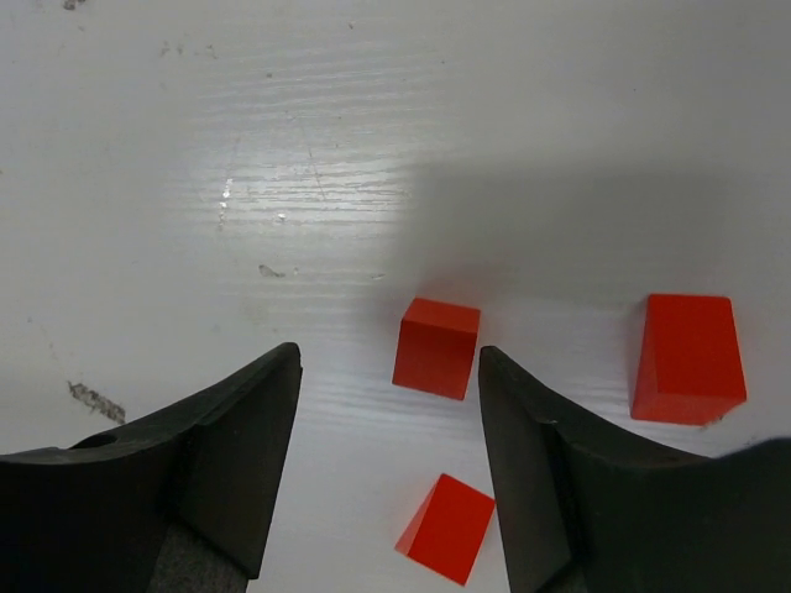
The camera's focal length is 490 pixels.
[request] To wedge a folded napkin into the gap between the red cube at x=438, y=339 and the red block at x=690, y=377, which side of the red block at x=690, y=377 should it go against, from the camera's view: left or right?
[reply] left
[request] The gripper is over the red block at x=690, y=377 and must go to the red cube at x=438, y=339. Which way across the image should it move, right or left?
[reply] left
